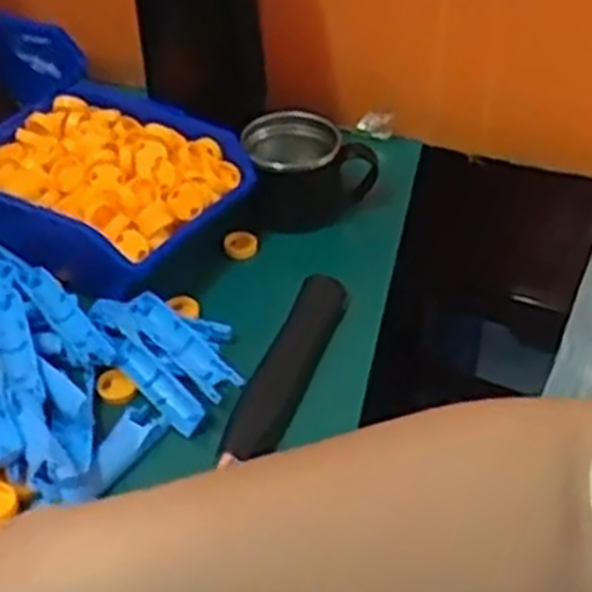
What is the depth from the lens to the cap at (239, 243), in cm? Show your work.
Edges: (222, 245), (259, 245)
Actual size parallel to the image plane: about 2.2 cm
Size in the image = 259 - 222 = 37 px
Focal length: about 970 px
Distance from the camera = focal length * actual size / size in the image = 970 * 2.2 / 37 = 57.7 cm
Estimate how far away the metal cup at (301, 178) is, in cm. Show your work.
Edges: (250, 158), (378, 159)
Actual size parallel to the image plane: about 8.2 cm
Size in the image = sqrt((378 - 250)^2 + (159 - 158)^2) = 128 px
Distance from the camera = focal length * actual size / size in the image = 970 * 8.2 / 128 = 62.1 cm
